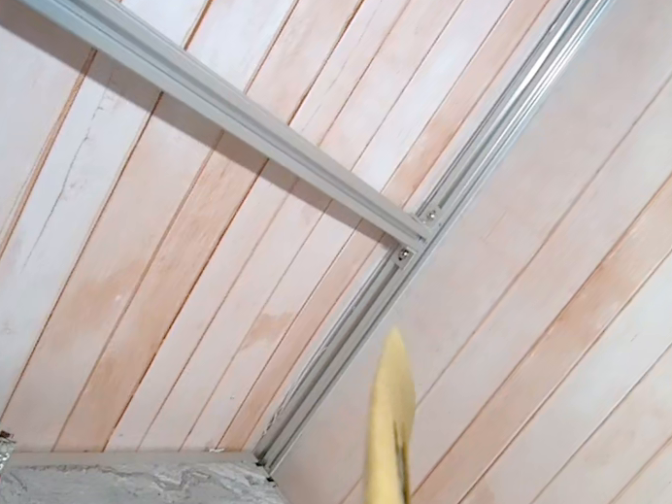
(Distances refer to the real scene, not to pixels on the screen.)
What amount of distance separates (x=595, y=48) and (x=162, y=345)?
61.0 cm

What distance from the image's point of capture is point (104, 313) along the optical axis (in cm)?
64.5

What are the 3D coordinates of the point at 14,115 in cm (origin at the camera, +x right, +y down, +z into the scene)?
(-23.1, -8.6, 51.1)

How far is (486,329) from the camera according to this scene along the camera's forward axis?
32.75 inches

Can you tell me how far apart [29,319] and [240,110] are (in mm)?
253

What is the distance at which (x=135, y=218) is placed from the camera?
2.032ft

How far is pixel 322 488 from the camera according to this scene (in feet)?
2.901

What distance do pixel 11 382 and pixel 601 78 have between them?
0.725 meters

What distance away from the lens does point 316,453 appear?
2.954 feet

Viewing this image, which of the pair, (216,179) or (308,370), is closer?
(216,179)

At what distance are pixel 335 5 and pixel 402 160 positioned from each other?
0.218 meters

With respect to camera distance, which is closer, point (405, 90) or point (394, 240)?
point (405, 90)

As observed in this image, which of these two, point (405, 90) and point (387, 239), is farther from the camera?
point (387, 239)

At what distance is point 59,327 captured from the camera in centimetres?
61.8

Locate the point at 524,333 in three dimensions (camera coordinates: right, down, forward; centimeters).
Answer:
(23.8, 9.9, 80.6)

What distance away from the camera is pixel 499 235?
849 millimetres

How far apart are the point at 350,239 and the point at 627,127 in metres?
0.352

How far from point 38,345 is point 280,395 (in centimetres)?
37.3

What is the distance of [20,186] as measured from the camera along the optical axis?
21.15 inches

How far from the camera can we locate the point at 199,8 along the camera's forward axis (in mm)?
563

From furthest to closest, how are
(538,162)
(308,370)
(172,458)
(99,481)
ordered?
(308,370) → (538,162) → (172,458) → (99,481)

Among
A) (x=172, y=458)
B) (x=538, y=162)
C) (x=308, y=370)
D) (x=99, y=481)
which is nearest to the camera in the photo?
(x=99, y=481)

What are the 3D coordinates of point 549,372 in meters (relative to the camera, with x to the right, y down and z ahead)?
(0.263, 0.141, 0.781)
